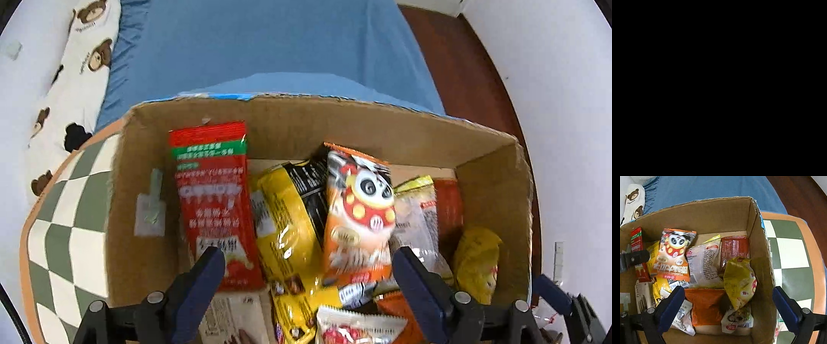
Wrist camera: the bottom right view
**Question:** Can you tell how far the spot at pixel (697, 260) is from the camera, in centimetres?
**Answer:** about 20.2 centimetres

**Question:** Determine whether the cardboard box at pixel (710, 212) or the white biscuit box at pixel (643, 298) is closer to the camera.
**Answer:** the cardboard box

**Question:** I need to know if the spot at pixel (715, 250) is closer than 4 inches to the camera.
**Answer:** no

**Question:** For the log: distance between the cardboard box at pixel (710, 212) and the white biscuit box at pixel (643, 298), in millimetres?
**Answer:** about 252 millimetres

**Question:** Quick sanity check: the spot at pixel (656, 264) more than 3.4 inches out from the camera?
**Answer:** yes

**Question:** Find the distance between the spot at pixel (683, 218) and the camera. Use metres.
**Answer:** about 0.192 metres

